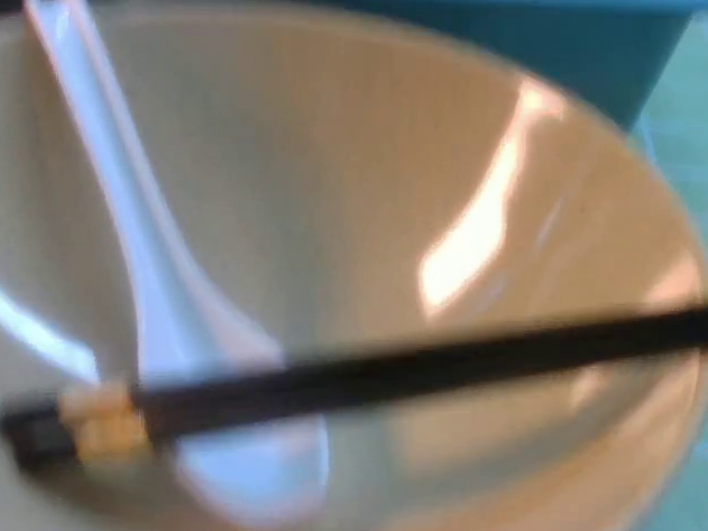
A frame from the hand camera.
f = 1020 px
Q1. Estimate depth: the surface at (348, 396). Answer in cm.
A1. 23.4 centimeters.

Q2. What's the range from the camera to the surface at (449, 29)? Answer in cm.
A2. 34.6 centimeters.

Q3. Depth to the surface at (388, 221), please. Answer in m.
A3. 0.313 meters.

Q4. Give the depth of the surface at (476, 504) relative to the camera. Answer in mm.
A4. 252 millimeters.

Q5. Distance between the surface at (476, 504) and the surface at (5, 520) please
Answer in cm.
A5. 11.1 centimeters.

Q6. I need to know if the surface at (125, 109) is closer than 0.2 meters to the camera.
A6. No.

